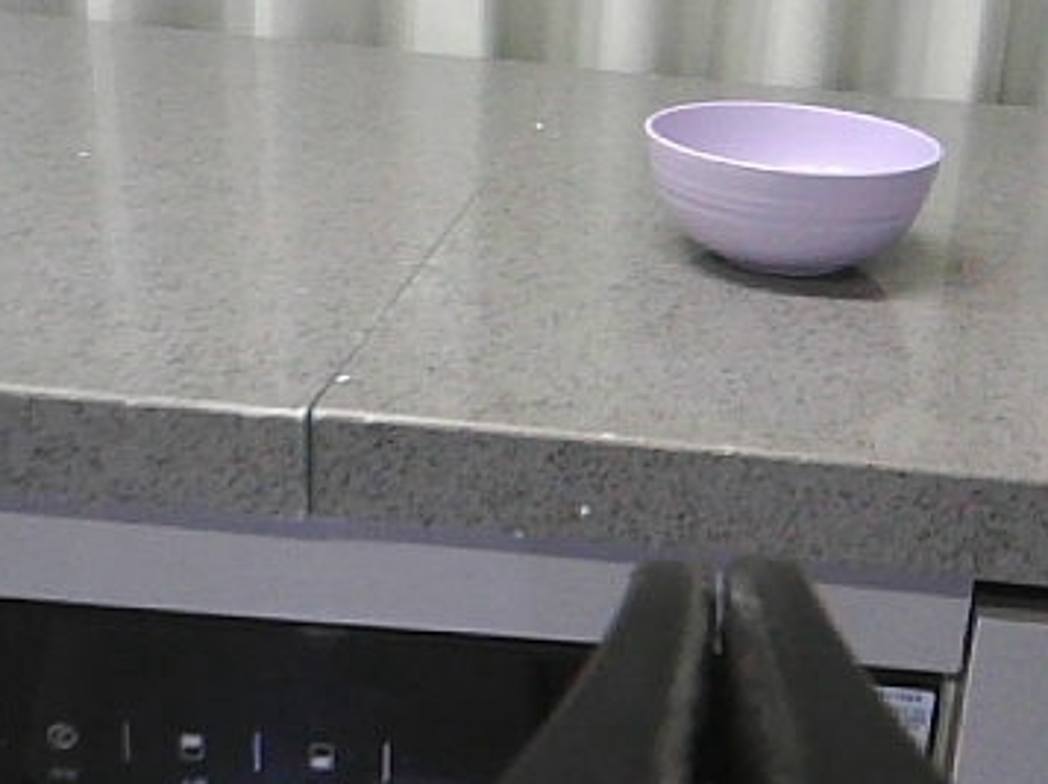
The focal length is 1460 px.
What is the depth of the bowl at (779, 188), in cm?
62.9
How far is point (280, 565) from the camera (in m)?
0.507
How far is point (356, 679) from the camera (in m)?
0.525
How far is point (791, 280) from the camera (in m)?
0.640
